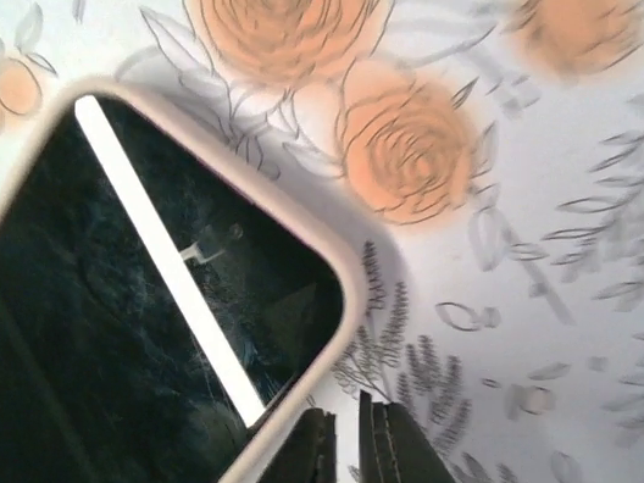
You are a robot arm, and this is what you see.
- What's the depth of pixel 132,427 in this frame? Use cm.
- 11.2 cm
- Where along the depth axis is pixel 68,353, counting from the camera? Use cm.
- 11.3 cm
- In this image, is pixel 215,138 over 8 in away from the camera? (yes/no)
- no
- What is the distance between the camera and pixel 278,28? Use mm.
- 105 mm
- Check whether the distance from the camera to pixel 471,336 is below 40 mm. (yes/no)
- no
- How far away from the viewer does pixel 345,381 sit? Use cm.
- 11.2 cm
